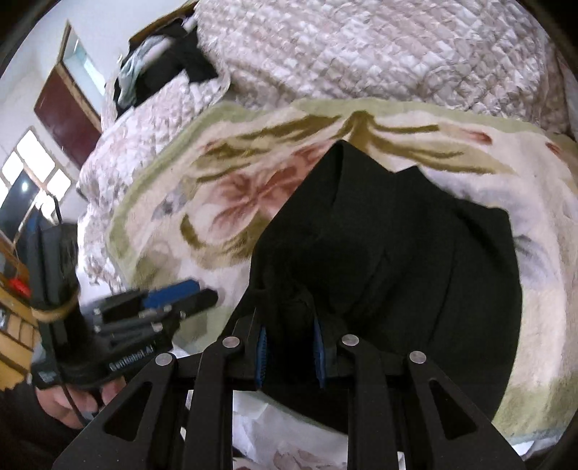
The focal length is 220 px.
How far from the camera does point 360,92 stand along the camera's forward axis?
368mm

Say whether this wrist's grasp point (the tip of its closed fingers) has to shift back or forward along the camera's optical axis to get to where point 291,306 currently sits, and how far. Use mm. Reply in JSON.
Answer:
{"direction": "back", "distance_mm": 26}

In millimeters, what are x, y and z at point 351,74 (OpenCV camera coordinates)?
(130, -341, 344)

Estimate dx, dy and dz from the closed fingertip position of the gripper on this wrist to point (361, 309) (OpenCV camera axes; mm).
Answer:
(47, 7, 5)

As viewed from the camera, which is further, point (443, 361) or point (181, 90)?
point (181, 90)

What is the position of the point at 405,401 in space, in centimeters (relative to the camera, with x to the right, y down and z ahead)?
(4.0, 5.4, 5.3)

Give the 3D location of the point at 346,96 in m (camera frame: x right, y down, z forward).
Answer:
(0.127, -0.313, 0.391)

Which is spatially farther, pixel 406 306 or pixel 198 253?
pixel 198 253

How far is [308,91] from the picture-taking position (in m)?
0.41

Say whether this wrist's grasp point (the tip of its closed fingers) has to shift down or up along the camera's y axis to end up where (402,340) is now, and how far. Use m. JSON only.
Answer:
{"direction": "down", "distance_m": 0.027}

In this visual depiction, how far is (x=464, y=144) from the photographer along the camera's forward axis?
0.652 feet

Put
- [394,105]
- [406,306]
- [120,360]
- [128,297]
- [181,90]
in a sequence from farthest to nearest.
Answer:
[181,90], [394,105], [128,297], [406,306], [120,360]

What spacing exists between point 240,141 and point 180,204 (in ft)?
0.49

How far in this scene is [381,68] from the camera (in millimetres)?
304

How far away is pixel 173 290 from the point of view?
0.19m

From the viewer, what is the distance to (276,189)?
0.27 meters

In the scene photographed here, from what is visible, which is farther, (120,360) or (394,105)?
(394,105)

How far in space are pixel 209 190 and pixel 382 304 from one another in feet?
0.95

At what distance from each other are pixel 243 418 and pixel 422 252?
197 millimetres

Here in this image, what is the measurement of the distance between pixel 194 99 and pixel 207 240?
0.41 meters

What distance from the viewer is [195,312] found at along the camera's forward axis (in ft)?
0.53

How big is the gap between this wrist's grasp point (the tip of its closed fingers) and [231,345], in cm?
5.8

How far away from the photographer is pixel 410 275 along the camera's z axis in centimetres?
14.0

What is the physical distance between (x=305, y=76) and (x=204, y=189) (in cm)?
34.0

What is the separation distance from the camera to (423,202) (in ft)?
0.54

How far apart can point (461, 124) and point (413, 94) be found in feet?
0.43

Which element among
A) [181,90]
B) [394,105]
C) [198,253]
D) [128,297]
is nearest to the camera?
[128,297]
